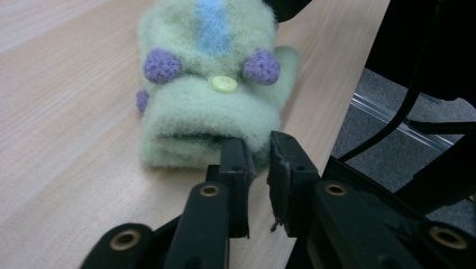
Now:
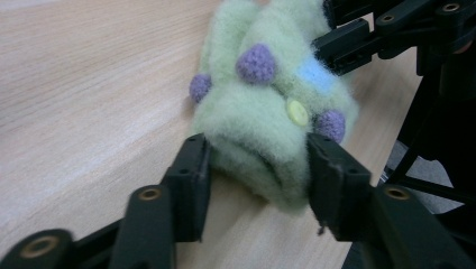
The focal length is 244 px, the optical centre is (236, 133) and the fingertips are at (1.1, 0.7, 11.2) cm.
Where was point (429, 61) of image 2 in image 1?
out of view
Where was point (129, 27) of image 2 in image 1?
[77, 51]
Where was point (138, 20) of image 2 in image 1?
[85, 43]
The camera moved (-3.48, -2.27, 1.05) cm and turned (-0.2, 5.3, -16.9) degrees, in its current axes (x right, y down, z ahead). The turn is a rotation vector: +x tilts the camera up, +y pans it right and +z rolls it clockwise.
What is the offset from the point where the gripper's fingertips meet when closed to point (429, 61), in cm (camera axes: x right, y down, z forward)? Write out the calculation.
In image 1: out of view, so can't triangulate
Depth by eye ~ 14.2 cm
Right of the camera ~ 11.4 cm
Down from the camera ~ -4.3 cm
Offset = (right, down, depth) - fingertips = (11.4, -4.3, 14.2) - (1.1, 0.7, 11.2) = (10.3, -5.0, 3.0) cm
If I closed now, would that point be between the fingertips? no
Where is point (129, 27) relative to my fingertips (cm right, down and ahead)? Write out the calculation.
In image 1: (77, 51)
Lens distortion: small
Corrected for the turn = (77, 51) rotated by (0.2, -5.3, 16.9) degrees = (77, -4)
Shift in x = 77 - 129 = -52 px
Pixels from centre = 77 - 236 = -159 px
Depth = (focal length * move right - pixels from centre * move ahead) / shift = (244 * (-3.48) - (-159) * 1.05) / (-52) = (-849.12 - (-166.95)) / (-52) = -682.17 / (-52) = 13.1 cm
Right of the camera = (x - centre x) * depth / focal length = (129 - 236) * 13.1 / 244 = -5.7 cm
Down from the camera = (y - centre y) * depth / focal length = (27 - 133) * 13.1 / 244 = -5.7 cm
Offset = (right, down, depth) - fingertips = (-5.7, -5.7, 13.1) - (1.1, 0.7, 11.2) = (-6.8, -6.4, 1.9) cm
If I closed now, would that point be between the fingertips? no
